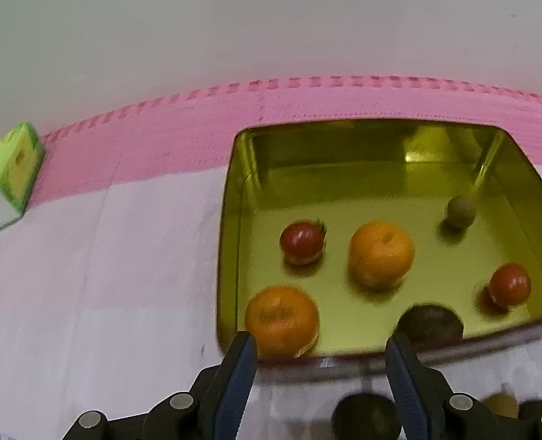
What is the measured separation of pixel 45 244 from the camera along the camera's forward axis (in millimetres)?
269

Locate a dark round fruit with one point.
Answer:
[365,425]

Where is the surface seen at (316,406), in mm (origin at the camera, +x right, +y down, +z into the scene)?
(24, 106, 159)

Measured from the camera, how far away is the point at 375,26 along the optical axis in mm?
320

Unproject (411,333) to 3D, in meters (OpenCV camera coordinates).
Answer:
(0.076, 0.062, 0.156)

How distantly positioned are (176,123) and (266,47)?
0.14 meters

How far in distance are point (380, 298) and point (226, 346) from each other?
108 millimetres

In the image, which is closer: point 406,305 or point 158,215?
point 406,305

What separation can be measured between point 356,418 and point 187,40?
406 millimetres

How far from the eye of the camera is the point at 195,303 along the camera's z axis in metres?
0.21

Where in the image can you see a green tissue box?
(4, 178)

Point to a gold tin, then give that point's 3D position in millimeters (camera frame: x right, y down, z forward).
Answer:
[370,152], at (84, -59, 263)

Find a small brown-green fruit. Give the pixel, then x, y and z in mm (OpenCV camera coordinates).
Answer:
[460, 211], at (140, -9, 210)

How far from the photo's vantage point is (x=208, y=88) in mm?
386

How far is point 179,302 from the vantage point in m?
0.21

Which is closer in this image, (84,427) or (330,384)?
(84,427)

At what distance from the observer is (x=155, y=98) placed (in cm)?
39.5

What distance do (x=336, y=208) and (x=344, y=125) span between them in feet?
0.22

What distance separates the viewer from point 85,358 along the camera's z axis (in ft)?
0.63

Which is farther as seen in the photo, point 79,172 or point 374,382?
point 79,172

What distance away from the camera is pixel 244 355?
0.10m
